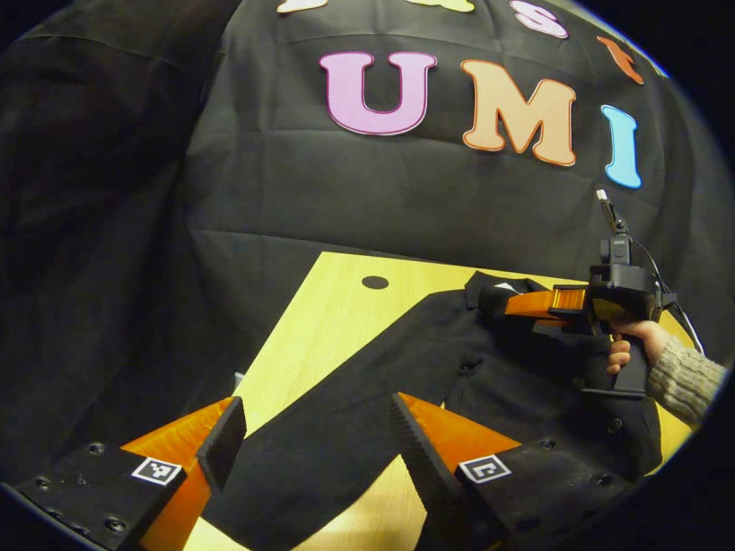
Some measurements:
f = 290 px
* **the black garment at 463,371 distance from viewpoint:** 29.2 centimetres
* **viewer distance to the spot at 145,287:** 47.7 centimetres
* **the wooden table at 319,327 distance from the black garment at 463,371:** 18.7 centimetres
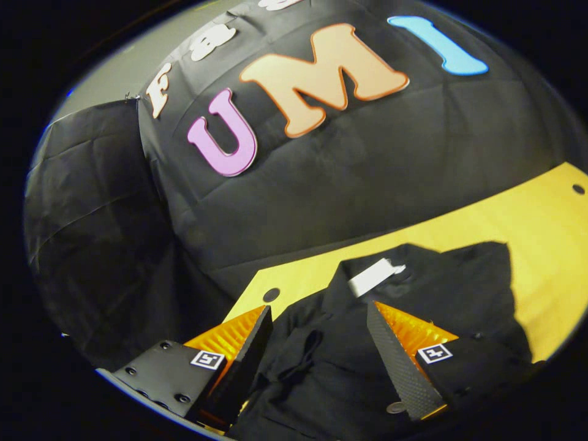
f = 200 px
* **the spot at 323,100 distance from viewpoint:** 40.6 centimetres
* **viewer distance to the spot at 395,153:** 41.4 centimetres
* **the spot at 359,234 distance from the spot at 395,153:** 28.1 centimetres
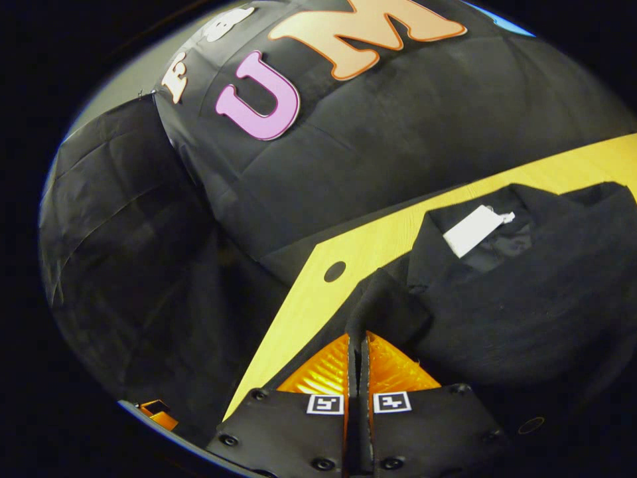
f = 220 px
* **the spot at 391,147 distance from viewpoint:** 43.7 centimetres
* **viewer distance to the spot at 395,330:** 14.8 centimetres
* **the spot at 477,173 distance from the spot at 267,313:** 76.4 centimetres
